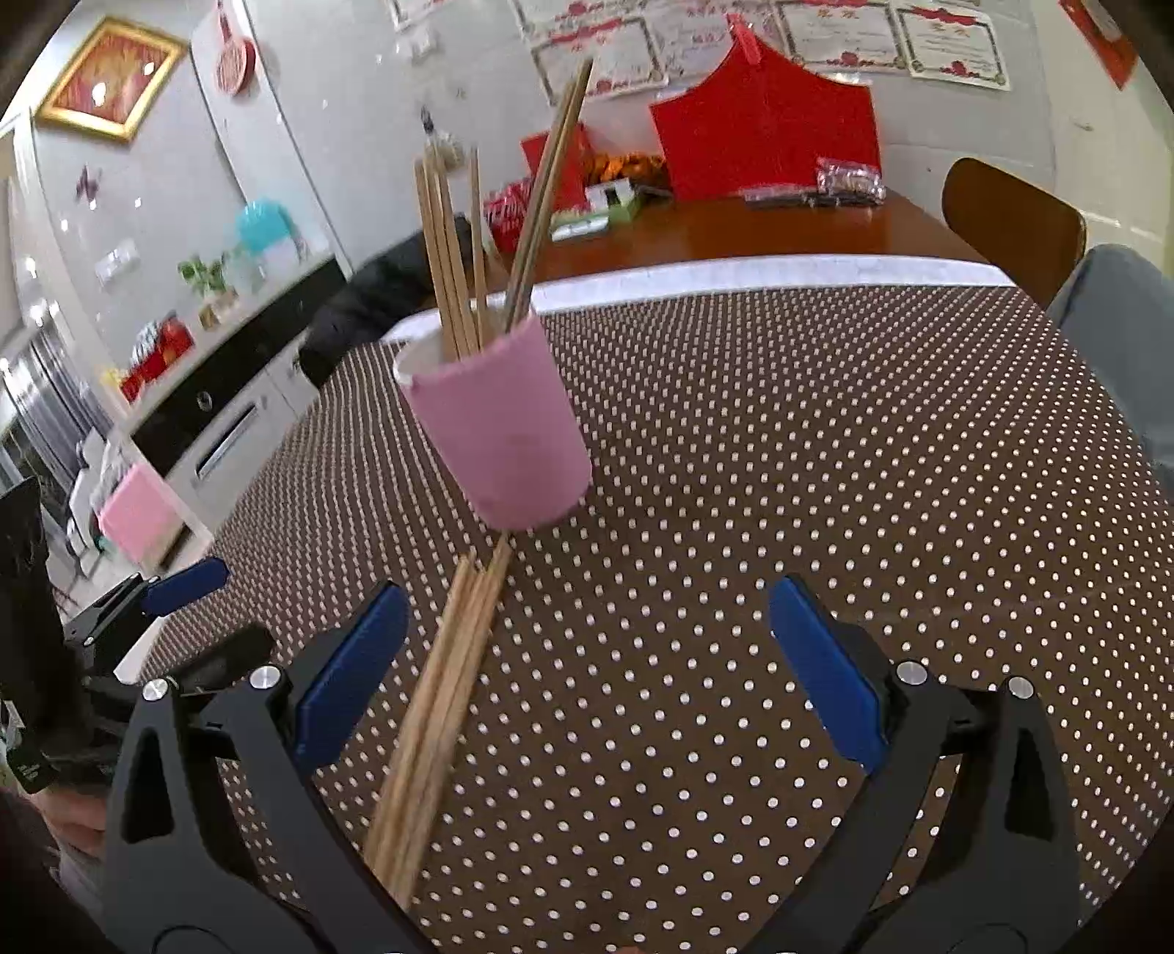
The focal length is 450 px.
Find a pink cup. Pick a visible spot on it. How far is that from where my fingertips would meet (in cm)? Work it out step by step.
Where the fingertips would meet: at (593, 577), depth ≈ 12.9 cm
Pink cup: at (495, 412), depth ≈ 21.4 cm
Forward = object depth − fingertip depth = 21.4 − 12.9 = 8.5 cm
Right of the fingertips ≈ -4.6 cm
Down from the fingertips ≈ -5.6 cm
Straight-line distance = √(forward² + right² + down²) = √(8.5² + (-4.6)² + (-5.6)²) = 11.2 cm
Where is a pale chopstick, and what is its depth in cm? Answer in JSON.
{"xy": [405, 756], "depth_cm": 16.8}
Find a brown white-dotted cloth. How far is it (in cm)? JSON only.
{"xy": [919, 452], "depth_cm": 21.1}
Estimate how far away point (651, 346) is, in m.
0.372
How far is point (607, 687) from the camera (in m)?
0.181
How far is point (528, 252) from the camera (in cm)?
21.9
